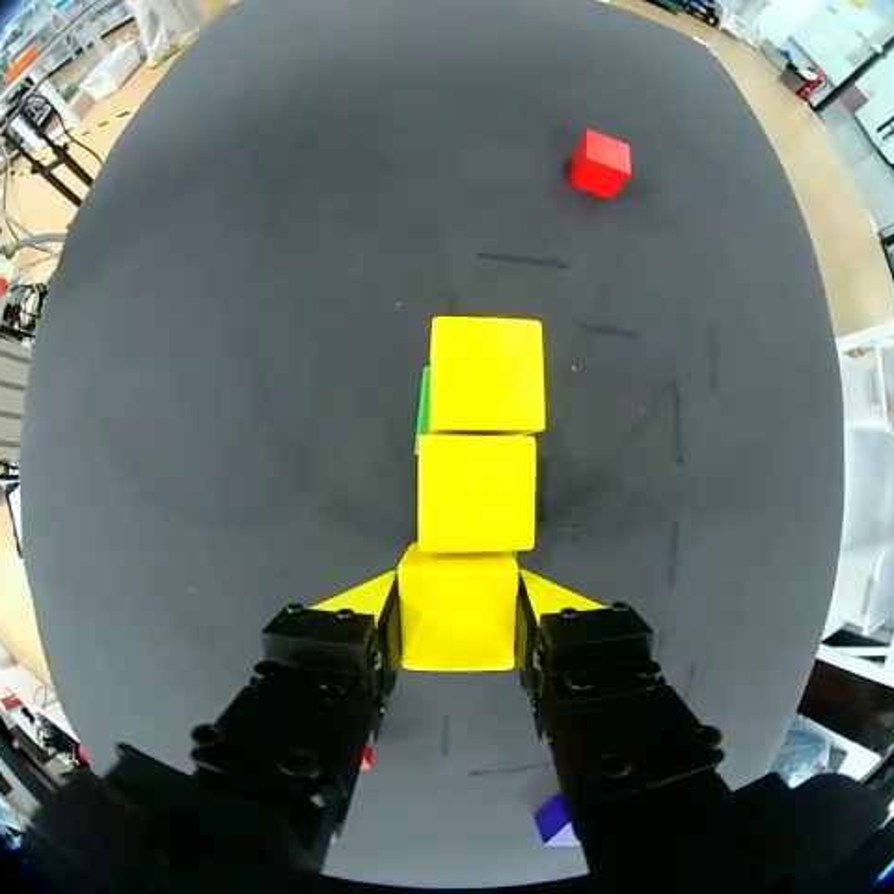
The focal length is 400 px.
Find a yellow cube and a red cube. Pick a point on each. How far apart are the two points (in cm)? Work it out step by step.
Yellow cube: pixel (487, 358), depth ≈ 10.1 cm
Red cube: pixel (602, 157), depth ≈ 18.1 cm
Gap across the image ≈ 16.1 cm
Depth gap = 18.1 - 10.1 = 8.0 cm
Straight-line distance = √(gap across the image² + depth gap²) = √(16.1² + 8.0²) = 18.0 cm
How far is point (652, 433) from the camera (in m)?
0.199
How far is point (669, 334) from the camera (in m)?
0.205
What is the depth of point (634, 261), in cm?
20.6
